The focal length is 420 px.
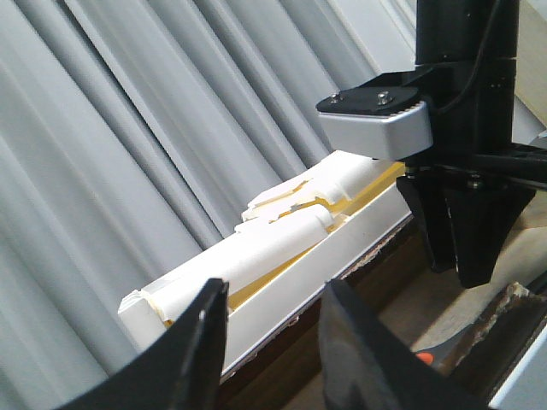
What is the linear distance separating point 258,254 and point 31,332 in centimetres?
53.9

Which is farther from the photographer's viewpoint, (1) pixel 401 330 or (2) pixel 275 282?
(1) pixel 401 330

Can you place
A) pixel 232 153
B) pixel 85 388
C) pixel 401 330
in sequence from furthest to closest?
1. pixel 232 153
2. pixel 85 388
3. pixel 401 330

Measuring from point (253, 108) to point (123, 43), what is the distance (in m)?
0.285

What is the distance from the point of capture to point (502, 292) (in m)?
0.199

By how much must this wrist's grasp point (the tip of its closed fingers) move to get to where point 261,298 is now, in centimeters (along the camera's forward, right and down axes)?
(17.1, -0.8, 4.2)

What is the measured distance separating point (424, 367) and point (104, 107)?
809mm

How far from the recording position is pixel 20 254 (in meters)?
0.717

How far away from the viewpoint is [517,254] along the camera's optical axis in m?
0.360

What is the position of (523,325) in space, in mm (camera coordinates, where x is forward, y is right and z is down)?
(192, 113, 62)

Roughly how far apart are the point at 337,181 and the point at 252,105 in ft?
1.933

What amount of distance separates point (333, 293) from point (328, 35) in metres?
0.994

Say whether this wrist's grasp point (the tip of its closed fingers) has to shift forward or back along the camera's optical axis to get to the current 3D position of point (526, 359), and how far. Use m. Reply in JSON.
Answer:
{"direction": "forward", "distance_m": 0.068}

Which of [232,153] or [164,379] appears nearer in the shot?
[164,379]

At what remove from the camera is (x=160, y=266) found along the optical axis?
76.6cm

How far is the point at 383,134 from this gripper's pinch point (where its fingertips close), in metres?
0.105

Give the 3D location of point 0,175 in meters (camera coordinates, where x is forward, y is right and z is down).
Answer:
(0.721, -0.463, -0.021)

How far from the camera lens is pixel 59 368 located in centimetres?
65.9

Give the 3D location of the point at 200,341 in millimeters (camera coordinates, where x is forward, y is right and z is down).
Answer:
(80, -14, 29)

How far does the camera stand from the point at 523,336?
191mm

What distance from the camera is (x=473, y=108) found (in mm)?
209

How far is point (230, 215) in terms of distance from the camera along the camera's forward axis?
0.826 meters

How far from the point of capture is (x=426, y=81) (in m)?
0.215

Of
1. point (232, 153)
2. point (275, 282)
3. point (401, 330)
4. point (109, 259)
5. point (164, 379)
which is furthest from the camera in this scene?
point (232, 153)

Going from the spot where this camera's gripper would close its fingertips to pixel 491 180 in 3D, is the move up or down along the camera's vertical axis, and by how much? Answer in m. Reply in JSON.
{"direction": "up", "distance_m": 0.037}

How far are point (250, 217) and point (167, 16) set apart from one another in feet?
1.974

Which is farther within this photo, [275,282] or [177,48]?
[177,48]
